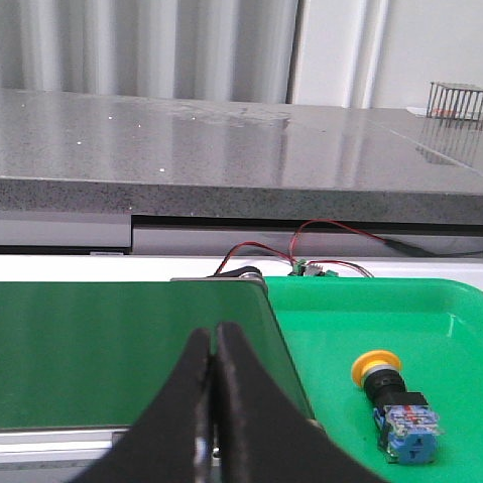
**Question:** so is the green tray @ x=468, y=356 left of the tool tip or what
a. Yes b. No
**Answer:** b

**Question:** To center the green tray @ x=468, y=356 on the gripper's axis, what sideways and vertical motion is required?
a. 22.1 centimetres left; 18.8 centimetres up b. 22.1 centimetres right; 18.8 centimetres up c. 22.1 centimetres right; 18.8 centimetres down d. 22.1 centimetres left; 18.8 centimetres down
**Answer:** c

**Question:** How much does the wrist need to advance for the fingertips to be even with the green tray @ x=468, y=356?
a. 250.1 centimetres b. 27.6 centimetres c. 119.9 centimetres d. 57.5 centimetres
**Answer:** b

